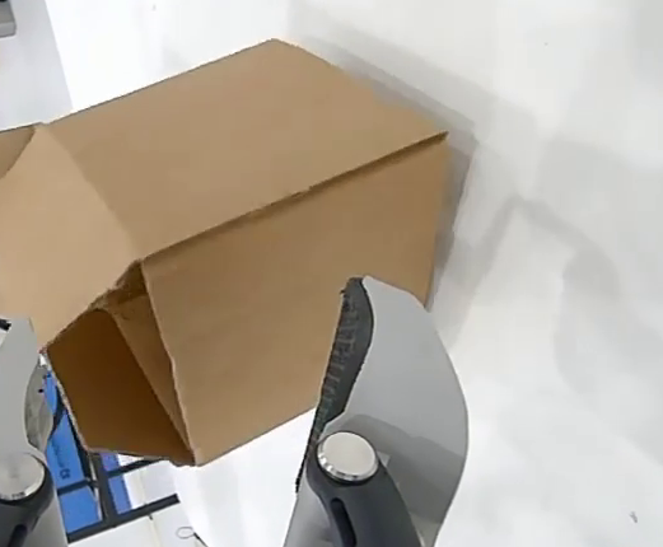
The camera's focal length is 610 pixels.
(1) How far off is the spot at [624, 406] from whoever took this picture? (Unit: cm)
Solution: Somewhere near 14.9 cm.
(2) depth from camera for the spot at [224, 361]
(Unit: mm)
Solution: 150 mm.
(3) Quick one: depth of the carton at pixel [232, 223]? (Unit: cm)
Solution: 13.6 cm.
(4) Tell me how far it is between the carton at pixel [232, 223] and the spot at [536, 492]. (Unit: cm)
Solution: They're about 11.5 cm apart.
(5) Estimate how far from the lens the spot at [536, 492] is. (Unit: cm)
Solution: I'd estimate 17.9 cm.
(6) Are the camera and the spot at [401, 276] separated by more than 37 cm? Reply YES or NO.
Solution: NO
